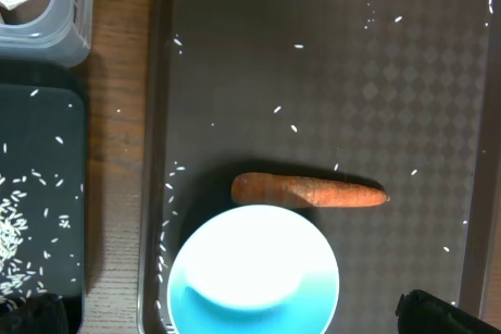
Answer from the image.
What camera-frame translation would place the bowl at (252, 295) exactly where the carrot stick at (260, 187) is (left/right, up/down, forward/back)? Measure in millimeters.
5 right / 87 up / 9 back
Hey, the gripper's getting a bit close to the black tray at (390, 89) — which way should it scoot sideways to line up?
right
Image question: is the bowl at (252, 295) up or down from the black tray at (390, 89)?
down
